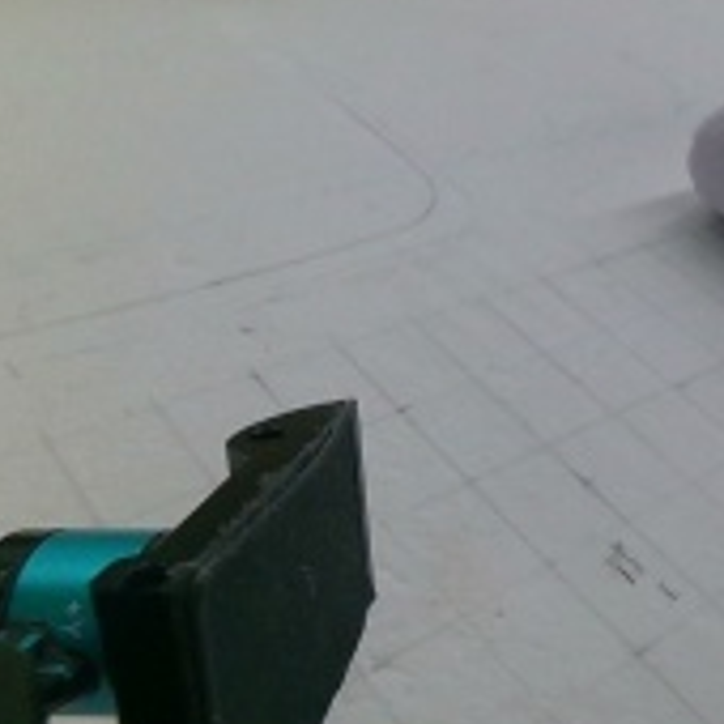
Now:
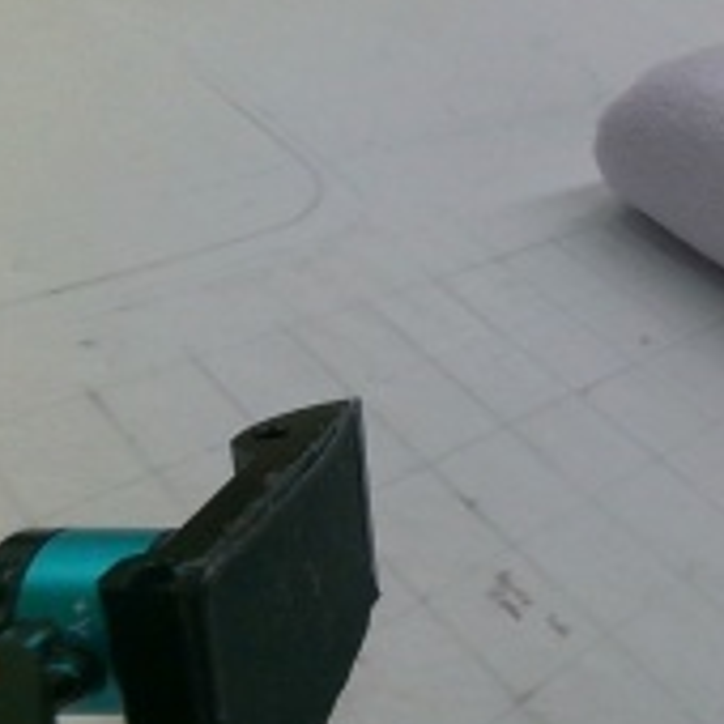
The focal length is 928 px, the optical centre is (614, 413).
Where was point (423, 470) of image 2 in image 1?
[543, 451]
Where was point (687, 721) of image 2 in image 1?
out of view
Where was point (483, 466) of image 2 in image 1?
[595, 449]
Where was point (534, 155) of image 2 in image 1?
[625, 164]
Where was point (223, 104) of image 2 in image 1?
[344, 113]
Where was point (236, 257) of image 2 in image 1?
[367, 255]
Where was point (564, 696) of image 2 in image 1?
[676, 651]
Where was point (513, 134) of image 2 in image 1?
[605, 144]
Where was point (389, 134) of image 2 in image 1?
[493, 143]
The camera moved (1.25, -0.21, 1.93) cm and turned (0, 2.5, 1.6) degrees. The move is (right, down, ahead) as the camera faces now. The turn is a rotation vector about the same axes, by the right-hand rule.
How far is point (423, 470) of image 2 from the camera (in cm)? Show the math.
Match in image 1: (543, 451)
Lens distortion: small
With the camera's turn undone = (543, 451) rotated by (0, -2.5, -1.6) degrees = (503, 454)
Parallax in x = 503 − 423 = 80 px
Pixels from centre = 503 − 614 = -111 px
Depth = (focal length × move right − pixels from centre × move ahead) ÷ parallax = (928 × 1.25 − (-111) × 1.93) ÷ 80 = (1160 − (-214.23)) ÷ 80 = 1374.23 ÷ 80 = 17.2 cm
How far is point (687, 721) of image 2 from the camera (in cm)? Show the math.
Match in image 1: out of view, so can't triangulate
Depth by eye ≈ 14.2 cm
